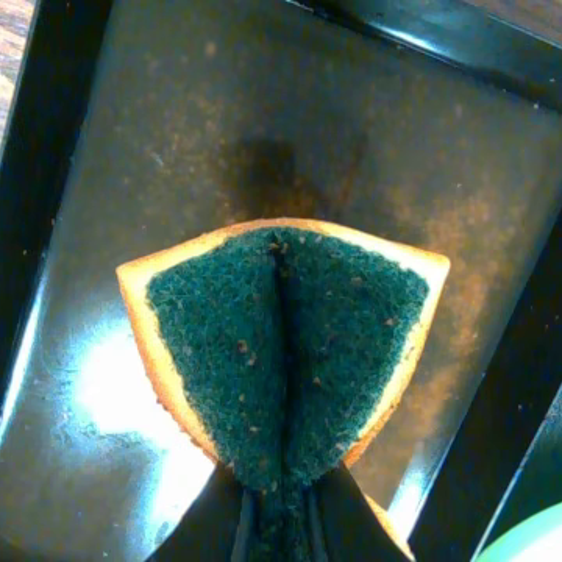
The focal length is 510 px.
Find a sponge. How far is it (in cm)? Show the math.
Position in the image: (280, 306)
Edges: (136, 335), (387, 415)
Span in the image = √((387 − 136)² + (415 − 335)²) = 263 px
Physical span ≈ 4.0 cm
Depth = focal length × physical span / span in the image = 510 × 4.0 / 263 = 7.8 cm
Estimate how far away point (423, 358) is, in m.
0.201
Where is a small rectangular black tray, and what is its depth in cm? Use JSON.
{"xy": [391, 117], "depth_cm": 18.0}
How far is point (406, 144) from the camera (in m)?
0.182
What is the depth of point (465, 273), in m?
0.194
